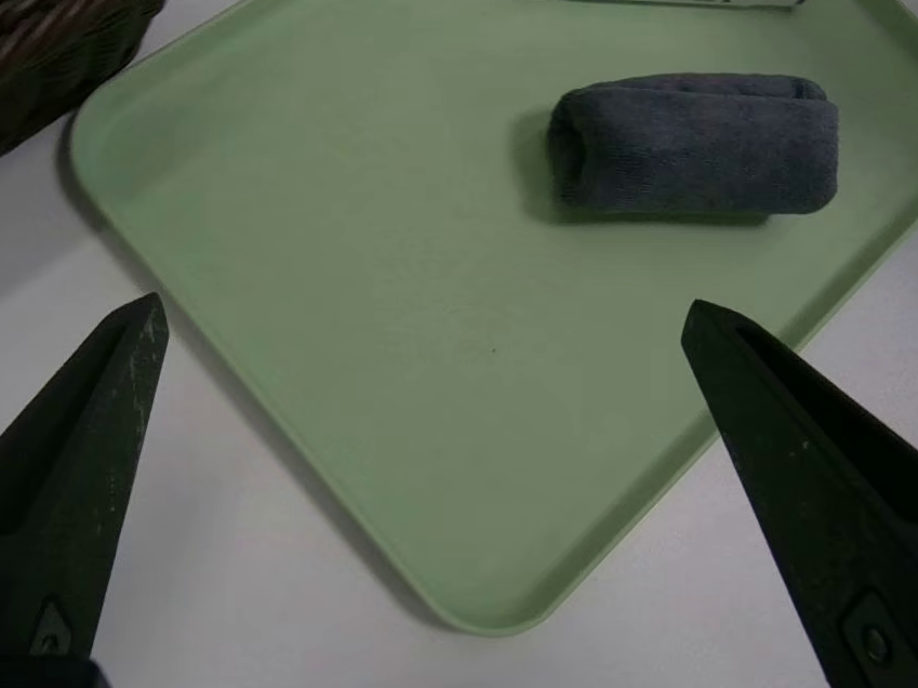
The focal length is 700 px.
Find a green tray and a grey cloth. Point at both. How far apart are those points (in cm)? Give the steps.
Green tray: pixel (443, 321), depth ≈ 28.6 cm
Grey cloth: pixel (669, 143), depth ≈ 27.0 cm
Gap across the image ≈ 11.1 cm
Depth gap = 28.6 - 27.0 = 1.6 cm
Distance = sqrt(gap across the image^2 + depth gap^2) = sqrt(11.1^2 + 1.6^2) = 11.2 cm
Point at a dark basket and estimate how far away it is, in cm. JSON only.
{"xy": [25, 24], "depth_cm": 18.3}
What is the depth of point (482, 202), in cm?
30.1
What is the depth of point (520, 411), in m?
0.282
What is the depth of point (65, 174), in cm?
27.7
